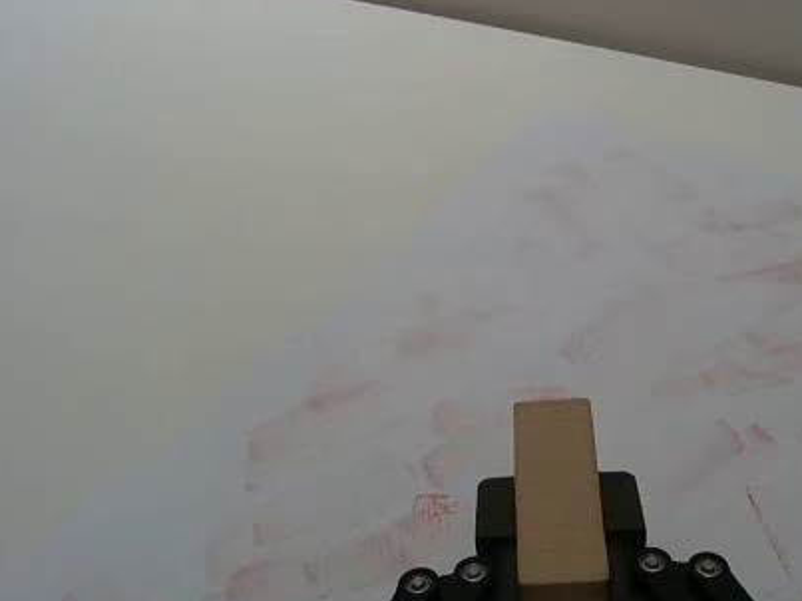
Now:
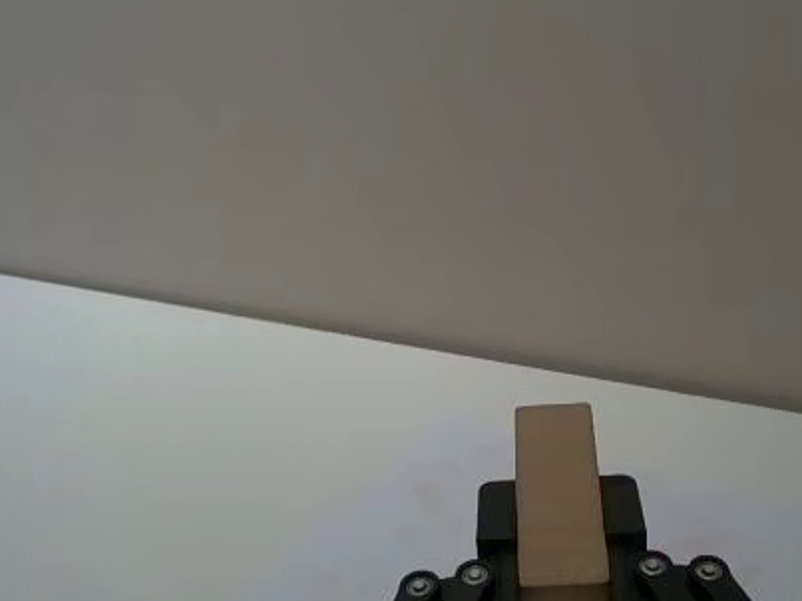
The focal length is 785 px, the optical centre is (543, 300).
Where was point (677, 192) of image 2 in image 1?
out of view
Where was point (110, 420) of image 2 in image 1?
[130, 99]
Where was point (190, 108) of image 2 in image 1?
out of view
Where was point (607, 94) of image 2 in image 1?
out of view
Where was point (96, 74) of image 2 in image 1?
out of view
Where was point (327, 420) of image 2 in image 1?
[411, 109]
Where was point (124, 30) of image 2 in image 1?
out of view
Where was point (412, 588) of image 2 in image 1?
on the gripper
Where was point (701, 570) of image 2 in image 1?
on the gripper
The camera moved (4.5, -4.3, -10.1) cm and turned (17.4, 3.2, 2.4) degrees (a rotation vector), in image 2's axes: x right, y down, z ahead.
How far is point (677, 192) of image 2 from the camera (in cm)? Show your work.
Match in image 1: out of view, so can't triangulate
Depth by eye ≈ 45.2 cm
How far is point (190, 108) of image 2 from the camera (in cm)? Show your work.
Match in image 1: out of view, so can't triangulate
Depth by eye ≈ 53.4 cm
